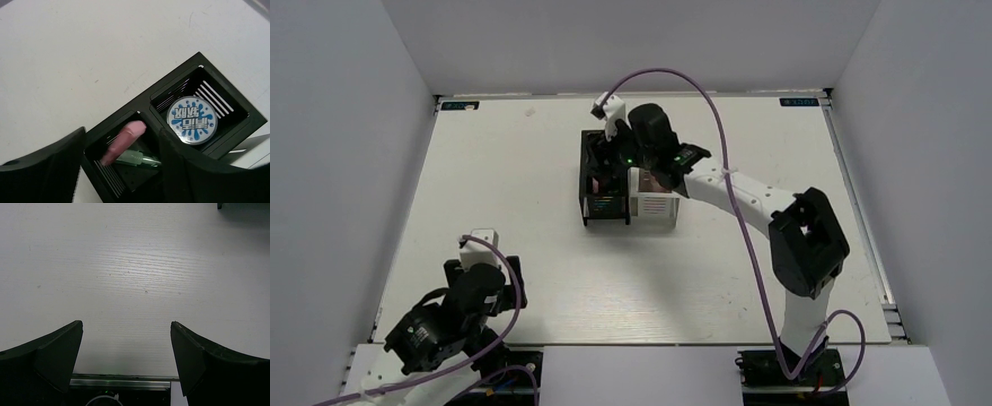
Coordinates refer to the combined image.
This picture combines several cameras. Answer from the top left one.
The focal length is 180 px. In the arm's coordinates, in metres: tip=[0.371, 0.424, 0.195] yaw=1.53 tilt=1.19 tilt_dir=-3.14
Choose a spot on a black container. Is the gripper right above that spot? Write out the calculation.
Black container: at (143, 107)
Where the gripper would land: (136, 149)
Offset right in the image ≈ 0.017 m
Offset up in the image ≈ 0.037 m
Image right, in the arm's axes = (cos(yaw), sin(yaw)) = (cos(1.53), sin(1.53)) = (0.041, 0.999)
Image up, in the arm's axes = (-sin(yaw), cos(yaw)) = (-0.999, 0.041)
Move = offset right * image right + offset up * image up = 0.017 * (0.041, 0.999) + 0.037 * (-0.999, 0.041) = (-0.036, 0.019) m
Goal = tip + move = (0.371, 0.424) + (-0.036, 0.019) = (0.335, 0.443) m
Length of the move = sqrt((-0.036)^2 + 0.019^2) = 0.041 m
Lined up (within 0.02 m)? 0.041 >= 0.02, so no
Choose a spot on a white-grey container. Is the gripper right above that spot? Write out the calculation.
White-grey container: at (257, 141)
Where the gripper would land: (136, 149)
Offset right in the image ≈ 0.139 m
Offset up in the image ≈ 0.000 m
Image right, in the arm's axes = (cos(yaw), sin(yaw)) = (cos(1.53), sin(1.53)) = (0.041, 0.999)
Image up, in the arm's axes = (-sin(yaw), cos(yaw)) = (-0.999, 0.041)
Move = offset right * image right + offset up * image up = 0.139 * (0.041, 0.999) + 0.000 * (-0.999, 0.041) = (0.006, 0.139) m
Goal = tip + move = (0.371, 0.424) + (0.006, 0.139) = (0.377, 0.563) m
Length of the move = sqrt(0.006^2 + 0.139^2) = 0.139 m
Lined up (within 0.02 m)? 0.139 >= 0.02, so no
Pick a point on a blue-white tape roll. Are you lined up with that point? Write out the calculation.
Blue-white tape roll: at (192, 119)
Where the gripper would land: (136, 149)
Offset right in the image ≈ 0.077 m
Offset up in the image ≈ 0.030 m
Image right, in the arm's axes = (cos(yaw), sin(yaw)) = (cos(1.53), sin(1.53)) = (0.041, 0.999)
Image up, in the arm's axes = (-sin(yaw), cos(yaw)) = (-0.999, 0.041)
Move = offset right * image right + offset up * image up = 0.077 * (0.041, 0.999) + 0.030 * (-0.999, 0.041) = (-0.027, 0.078) m
Goal = tip + move = (0.371, 0.424) + (-0.027, 0.078) = (0.344, 0.502) m
Length of the move = sqrt((-0.027)^2 + 0.078^2) = 0.083 m
Lined up (within 0.02 m)? 0.083 >= 0.02, so no
